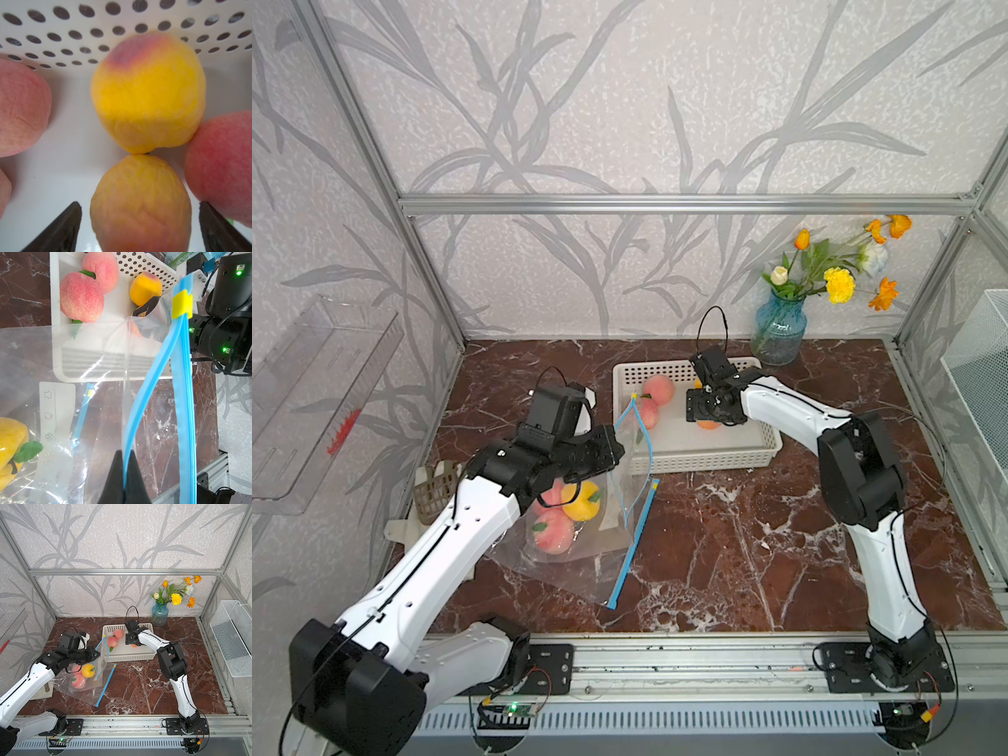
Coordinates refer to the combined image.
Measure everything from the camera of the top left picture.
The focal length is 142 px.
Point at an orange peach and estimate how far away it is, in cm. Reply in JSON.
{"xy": [140, 207], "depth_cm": 7.2}
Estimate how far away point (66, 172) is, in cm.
13.8
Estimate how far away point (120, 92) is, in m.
0.07
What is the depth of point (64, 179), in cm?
13.8
